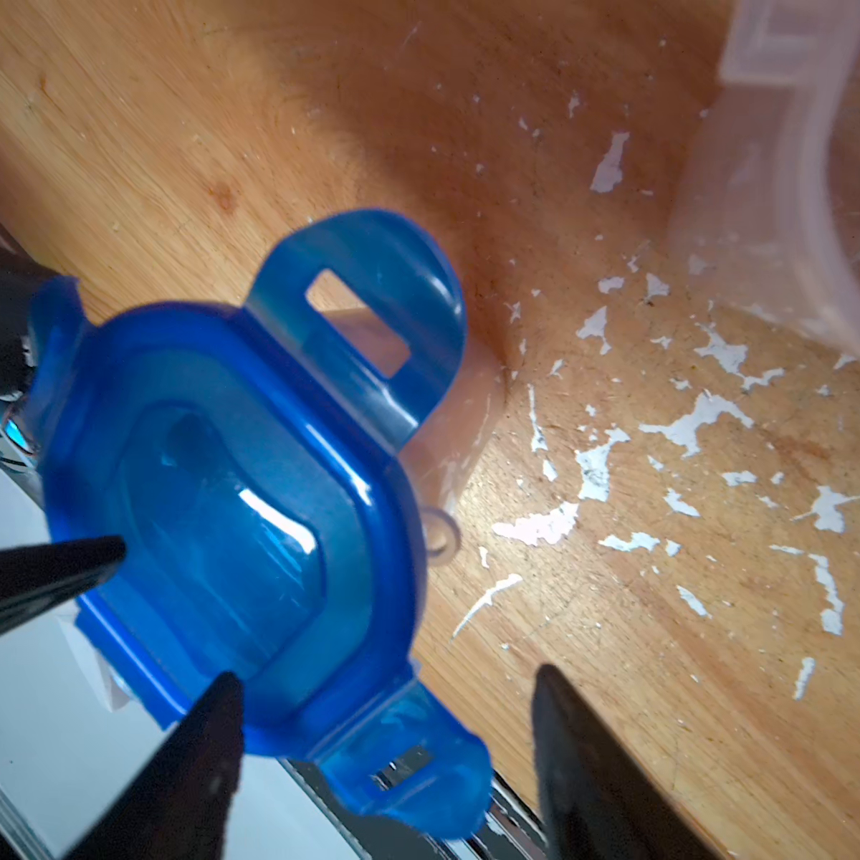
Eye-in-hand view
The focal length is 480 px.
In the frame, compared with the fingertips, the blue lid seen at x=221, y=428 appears higher.
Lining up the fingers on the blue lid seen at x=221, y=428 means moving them 1.1 inches left and 2.0 inches up.
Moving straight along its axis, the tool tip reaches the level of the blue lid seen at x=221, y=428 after 0.3 inches.
